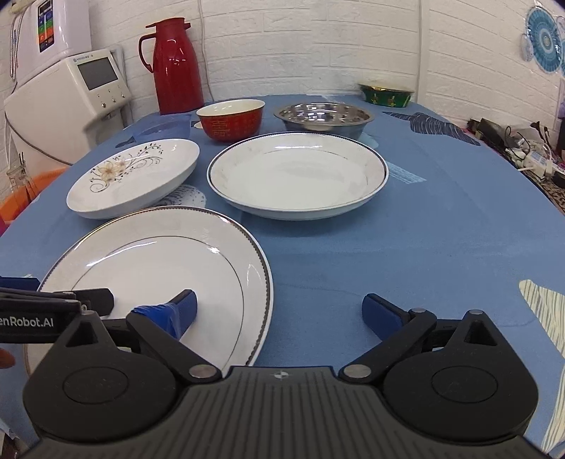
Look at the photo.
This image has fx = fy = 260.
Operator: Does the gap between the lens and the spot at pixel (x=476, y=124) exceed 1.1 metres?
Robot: nope
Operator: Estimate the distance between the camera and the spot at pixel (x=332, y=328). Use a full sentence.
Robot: Measured from the camera, the spot at pixel (x=332, y=328) is 0.146 metres away.
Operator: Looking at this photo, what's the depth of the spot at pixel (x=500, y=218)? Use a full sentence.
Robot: The spot at pixel (x=500, y=218) appears at a camera distance of 0.217 metres.
